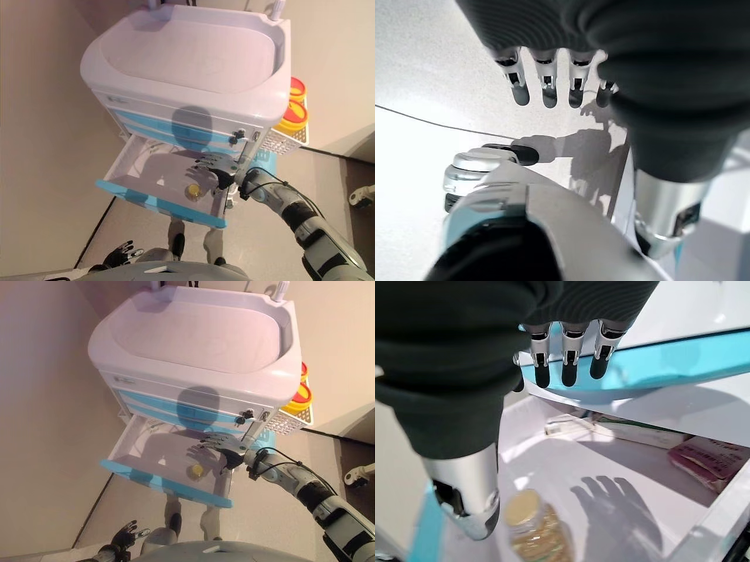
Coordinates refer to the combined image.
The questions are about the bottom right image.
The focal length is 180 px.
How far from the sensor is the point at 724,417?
133 millimetres

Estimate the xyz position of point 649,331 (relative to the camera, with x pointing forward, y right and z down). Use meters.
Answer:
(0.145, 0.072, -0.074)

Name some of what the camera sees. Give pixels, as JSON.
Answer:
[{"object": "pink packet", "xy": [709, 459]}]

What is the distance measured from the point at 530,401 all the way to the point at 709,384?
416mm

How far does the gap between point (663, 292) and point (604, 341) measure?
0.06m

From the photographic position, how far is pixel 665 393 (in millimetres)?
163

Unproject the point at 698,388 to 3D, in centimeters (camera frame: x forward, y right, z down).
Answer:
(13.8, 10.7, -2.7)

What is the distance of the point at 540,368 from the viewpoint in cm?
14.1

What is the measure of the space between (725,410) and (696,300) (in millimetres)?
79

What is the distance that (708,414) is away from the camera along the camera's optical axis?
5.58 inches

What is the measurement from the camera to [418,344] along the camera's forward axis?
0.04 meters

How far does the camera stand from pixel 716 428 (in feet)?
0.47

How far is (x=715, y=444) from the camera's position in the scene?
241mm

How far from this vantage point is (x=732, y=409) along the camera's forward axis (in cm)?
12.7

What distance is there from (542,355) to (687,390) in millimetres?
119
